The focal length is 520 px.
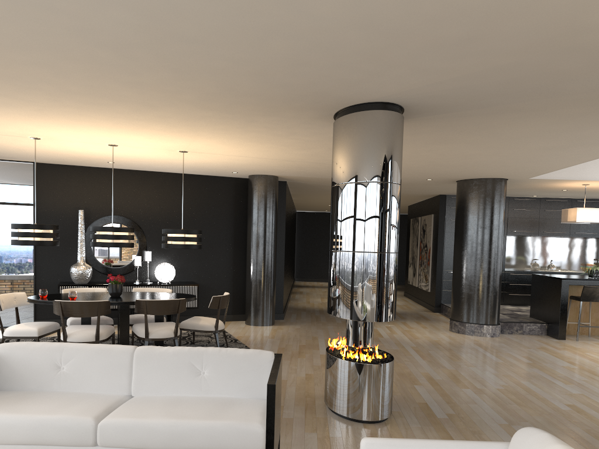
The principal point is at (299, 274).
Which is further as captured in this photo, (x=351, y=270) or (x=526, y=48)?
(x=351, y=270)

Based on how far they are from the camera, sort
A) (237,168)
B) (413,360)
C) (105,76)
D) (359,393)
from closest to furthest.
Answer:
1. (105,76)
2. (359,393)
3. (413,360)
4. (237,168)

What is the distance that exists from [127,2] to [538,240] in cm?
1200

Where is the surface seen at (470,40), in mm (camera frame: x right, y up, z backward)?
(976, 1336, -2955)

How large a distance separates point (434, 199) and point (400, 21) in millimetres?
9973

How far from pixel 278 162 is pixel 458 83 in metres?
4.31

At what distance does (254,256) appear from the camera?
9.33m

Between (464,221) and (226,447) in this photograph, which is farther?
(464,221)

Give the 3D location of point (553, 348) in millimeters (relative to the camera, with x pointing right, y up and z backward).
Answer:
(3982, -1172, -8091)

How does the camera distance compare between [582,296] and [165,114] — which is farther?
[582,296]

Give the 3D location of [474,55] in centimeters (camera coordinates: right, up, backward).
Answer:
(107, 135, -318)

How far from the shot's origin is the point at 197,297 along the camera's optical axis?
29.6 ft

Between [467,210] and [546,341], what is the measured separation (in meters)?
2.58

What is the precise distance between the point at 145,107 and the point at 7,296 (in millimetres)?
3356

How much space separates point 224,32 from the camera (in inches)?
116

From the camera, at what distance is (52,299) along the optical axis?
20.6 ft

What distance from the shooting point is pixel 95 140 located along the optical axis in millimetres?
6361

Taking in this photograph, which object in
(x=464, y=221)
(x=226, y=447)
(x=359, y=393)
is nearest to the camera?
(x=226, y=447)

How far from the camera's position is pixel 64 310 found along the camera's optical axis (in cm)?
594

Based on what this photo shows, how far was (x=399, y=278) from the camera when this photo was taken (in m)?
20.0

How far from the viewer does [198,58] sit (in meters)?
3.38

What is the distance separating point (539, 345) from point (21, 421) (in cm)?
764

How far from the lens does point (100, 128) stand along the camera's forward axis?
18.6 feet
